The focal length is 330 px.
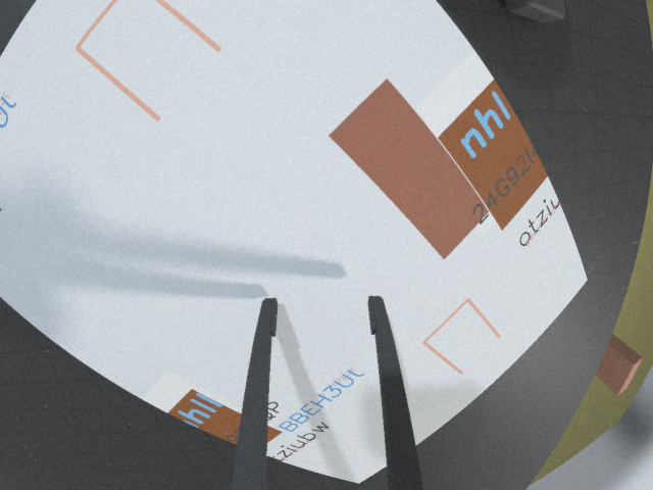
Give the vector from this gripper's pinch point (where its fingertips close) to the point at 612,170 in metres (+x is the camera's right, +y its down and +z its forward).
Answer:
(0.170, -0.064, 0.020)

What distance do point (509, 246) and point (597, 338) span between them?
0.553 ft

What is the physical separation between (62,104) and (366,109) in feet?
0.35

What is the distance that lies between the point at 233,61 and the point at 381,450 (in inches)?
8.63

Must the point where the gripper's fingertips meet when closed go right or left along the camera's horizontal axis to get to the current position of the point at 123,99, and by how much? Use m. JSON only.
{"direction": "left", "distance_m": 0.064}

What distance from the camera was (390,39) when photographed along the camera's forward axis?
0.319 feet

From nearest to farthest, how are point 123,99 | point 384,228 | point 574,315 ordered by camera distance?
point 123,99
point 384,228
point 574,315

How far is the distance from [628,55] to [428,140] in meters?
0.16

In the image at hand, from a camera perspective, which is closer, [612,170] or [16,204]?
[16,204]

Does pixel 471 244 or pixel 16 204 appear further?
pixel 471 244

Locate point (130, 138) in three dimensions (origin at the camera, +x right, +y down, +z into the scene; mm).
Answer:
(-65, -35, 92)

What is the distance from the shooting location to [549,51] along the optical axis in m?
0.11

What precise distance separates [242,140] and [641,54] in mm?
243

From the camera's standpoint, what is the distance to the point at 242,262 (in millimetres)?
117

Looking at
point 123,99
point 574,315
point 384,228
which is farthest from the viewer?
point 574,315

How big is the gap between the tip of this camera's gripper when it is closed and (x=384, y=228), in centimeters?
3.5

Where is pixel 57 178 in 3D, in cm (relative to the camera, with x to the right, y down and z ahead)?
(-9.6, -2.4, 9.0)

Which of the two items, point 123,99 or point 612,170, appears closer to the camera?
point 123,99

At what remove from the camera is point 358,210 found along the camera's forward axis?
0.389 ft

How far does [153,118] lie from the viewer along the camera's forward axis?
92 millimetres

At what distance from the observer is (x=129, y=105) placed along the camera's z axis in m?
0.09

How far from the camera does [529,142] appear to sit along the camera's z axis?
0.12 meters

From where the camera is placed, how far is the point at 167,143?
9.6 cm

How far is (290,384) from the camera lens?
0.470 feet

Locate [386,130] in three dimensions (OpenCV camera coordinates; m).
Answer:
(0.021, -0.040, 0.109)

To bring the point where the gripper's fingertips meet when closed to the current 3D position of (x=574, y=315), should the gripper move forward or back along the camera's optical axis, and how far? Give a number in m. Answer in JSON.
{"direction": "forward", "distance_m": 0.057}

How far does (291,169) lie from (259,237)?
2.6 centimetres
